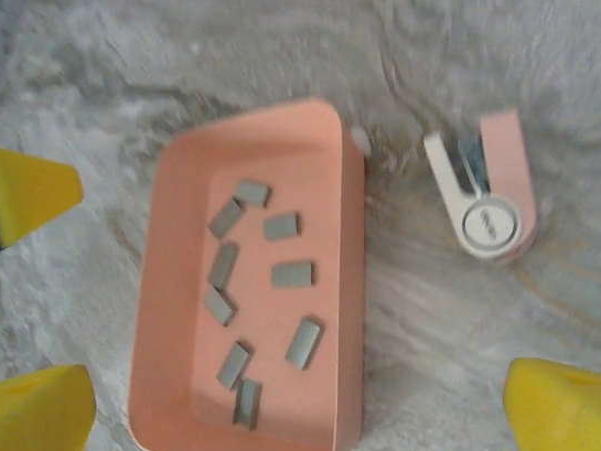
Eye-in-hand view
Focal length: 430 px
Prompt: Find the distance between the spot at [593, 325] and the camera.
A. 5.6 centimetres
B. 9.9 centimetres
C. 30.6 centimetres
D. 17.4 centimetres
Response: D. 17.4 centimetres

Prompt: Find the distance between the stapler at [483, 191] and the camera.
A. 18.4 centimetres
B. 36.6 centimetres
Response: A. 18.4 centimetres

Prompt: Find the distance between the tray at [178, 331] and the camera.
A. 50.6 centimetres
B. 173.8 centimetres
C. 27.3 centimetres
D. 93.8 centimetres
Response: C. 27.3 centimetres

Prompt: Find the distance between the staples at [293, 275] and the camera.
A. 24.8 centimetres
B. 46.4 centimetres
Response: A. 24.8 centimetres

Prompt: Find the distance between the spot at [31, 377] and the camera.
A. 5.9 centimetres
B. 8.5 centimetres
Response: B. 8.5 centimetres

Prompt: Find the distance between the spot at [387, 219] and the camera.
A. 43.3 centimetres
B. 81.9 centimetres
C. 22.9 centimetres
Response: C. 22.9 centimetres

